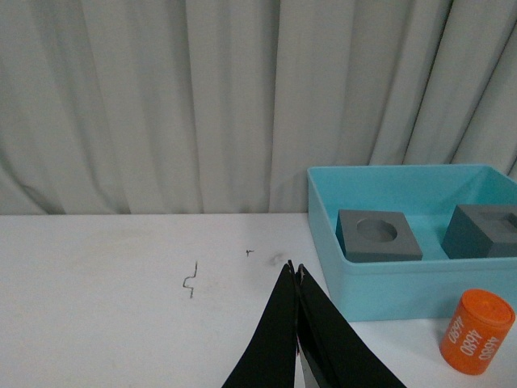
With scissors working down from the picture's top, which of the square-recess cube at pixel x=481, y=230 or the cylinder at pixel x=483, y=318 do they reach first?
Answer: the square-recess cube
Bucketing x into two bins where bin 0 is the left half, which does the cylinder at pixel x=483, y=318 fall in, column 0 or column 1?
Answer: column 1
